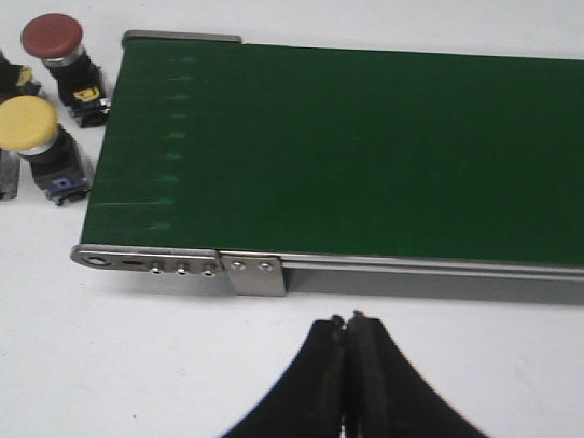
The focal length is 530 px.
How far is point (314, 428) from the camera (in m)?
0.07
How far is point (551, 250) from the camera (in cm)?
30.7
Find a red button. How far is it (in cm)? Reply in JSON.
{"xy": [51, 36], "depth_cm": 34.3}
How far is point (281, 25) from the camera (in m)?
0.46
